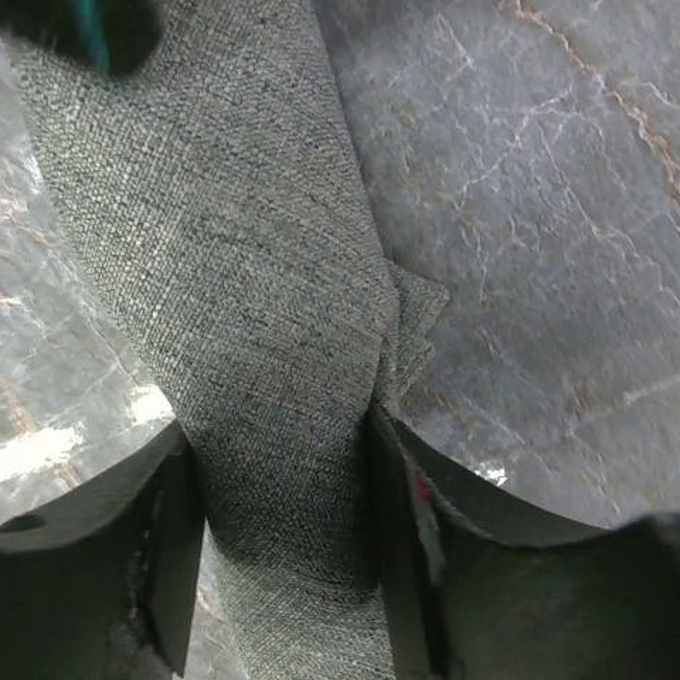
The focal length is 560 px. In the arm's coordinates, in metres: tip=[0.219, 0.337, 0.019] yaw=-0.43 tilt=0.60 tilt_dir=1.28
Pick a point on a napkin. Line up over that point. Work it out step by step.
Napkin: pixel (255, 255)
Going straight down, the gripper lands at: (287, 418)
Error right in the picture: about -0.004 m
Error up in the picture: about 0.047 m
Picture right, in the arm's axes = (cos(yaw), sin(yaw)) = (cos(-0.43), sin(-0.43)) = (0.909, -0.417)
Picture up, in the arm's axes = (-sin(yaw), cos(yaw)) = (0.417, 0.909)
Move = error right * picture right + error up * picture up = -0.004 * (0.909, -0.417) + 0.047 * (0.417, 0.909) = (0.016, 0.044) m
Target = tip + move = (0.219, 0.337) + (0.016, 0.044) = (0.235, 0.381) m
Distance to move = sqrt(0.016^2 + 0.044^2) = 0.047 m
Lined up to begin with (within 0.02 m)? 0.047 >= 0.02, so no
